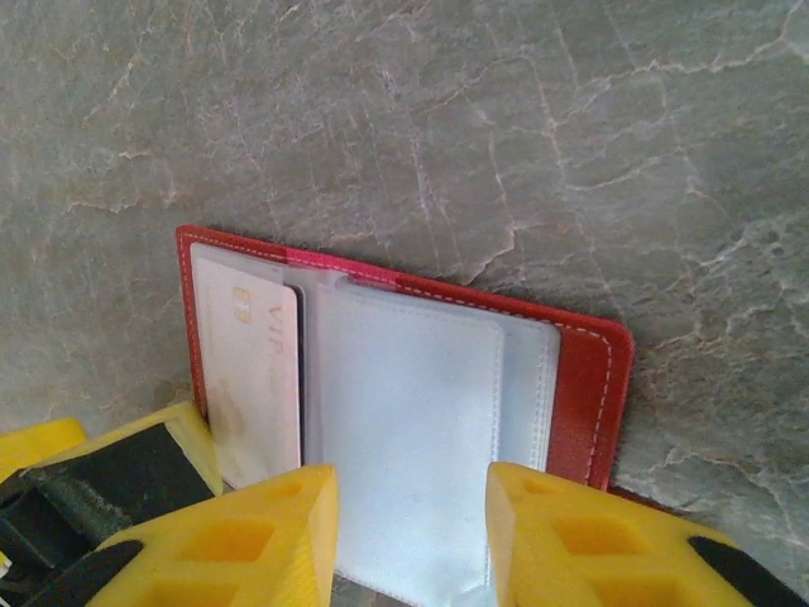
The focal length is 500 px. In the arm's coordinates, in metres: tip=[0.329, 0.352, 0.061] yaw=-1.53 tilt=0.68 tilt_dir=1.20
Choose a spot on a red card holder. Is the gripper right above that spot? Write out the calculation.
Red card holder: at (597, 347)
Going straight down, the gripper lands at: (500, 417)
Offset right in the picture ≈ 0.021 m
Offset up in the picture ≈ 0.021 m
Picture right, in the arm's axes = (cos(yaw), sin(yaw)) = (cos(-1.53), sin(-1.53)) = (0.041, -0.999)
Picture up, in the arm's axes = (-sin(yaw), cos(yaw)) = (0.999, 0.041)
Move = offset right × picture right + offset up × picture up = 0.021 × (0.041, -0.999) + 0.021 × (0.999, 0.041) = (0.022, -0.020) m
New position = tip + move = (0.329, 0.352) + (0.022, -0.020) = (0.351, 0.332) m
Distance to move = √(0.022² + (-0.020)²) = 0.030 m
Lined up (within 0.02 m)? 0.030 ≥ 0.02, so no
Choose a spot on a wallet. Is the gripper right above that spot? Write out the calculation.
Wallet: at (406, 380)
Going straight down, the gripper lands at: (500, 417)
Offset right in the picture ≈ -0.028 m
Offset up in the picture ≈ 0.004 m
Picture right, in the arm's axes = (cos(yaw), sin(yaw)) = (cos(-1.53), sin(-1.53)) = (0.041, -0.999)
Picture up, in the arm's axes = (-sin(yaw), cos(yaw)) = (0.999, 0.041)
Move = offset right × picture right + offset up × picture up = -0.028 × (0.041, -0.999) + 0.004 × (0.999, 0.041) = (0.003, 0.028) m
New position = tip + move = (0.329, 0.352) + (0.003, 0.028) = (0.332, 0.380) m
Distance to move = √(0.003² + 0.028²) = 0.028 m
Lined up (within 0.02 m)? 0.028 ≥ 0.02, so no
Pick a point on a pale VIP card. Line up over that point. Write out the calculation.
Pale VIP card: at (245, 310)
Going straight down, the gripper lands at: (500, 417)
Offset right in the picture ≈ -0.090 m
Offset up in the picture ≈ 0.017 m
Picture right, in the arm's axes = (cos(yaw), sin(yaw)) = (cos(-1.53), sin(-1.53)) = (0.041, -0.999)
Picture up, in the arm's axes = (-sin(yaw), cos(yaw)) = (0.999, 0.041)
Move = offset right × picture right + offset up × picture up = -0.090 × (0.041, -0.999) + 0.017 × (0.999, 0.041) = (0.013, 0.091) m
New position = tip + move = (0.329, 0.352) + (0.013, 0.091) = (0.342, 0.443) m
Distance to move = √(0.013² + 0.091²) = 0.092 m
Lined up before the move (within 0.02 m)? 0.092 ≥ 0.02, so no
